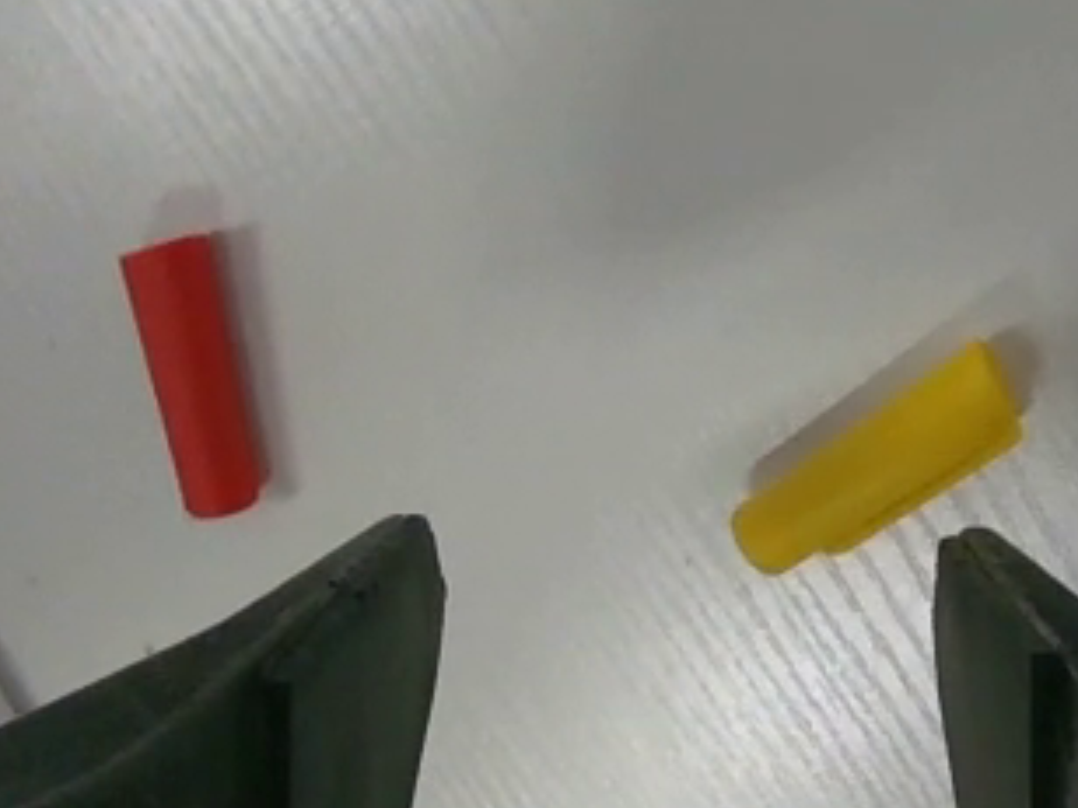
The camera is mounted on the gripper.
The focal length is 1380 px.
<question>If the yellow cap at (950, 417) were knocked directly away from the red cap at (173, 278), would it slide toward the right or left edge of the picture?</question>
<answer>right</answer>
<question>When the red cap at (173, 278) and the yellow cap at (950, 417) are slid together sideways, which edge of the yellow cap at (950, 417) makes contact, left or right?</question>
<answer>left</answer>
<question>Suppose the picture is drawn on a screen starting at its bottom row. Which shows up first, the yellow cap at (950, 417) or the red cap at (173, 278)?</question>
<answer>the yellow cap</answer>
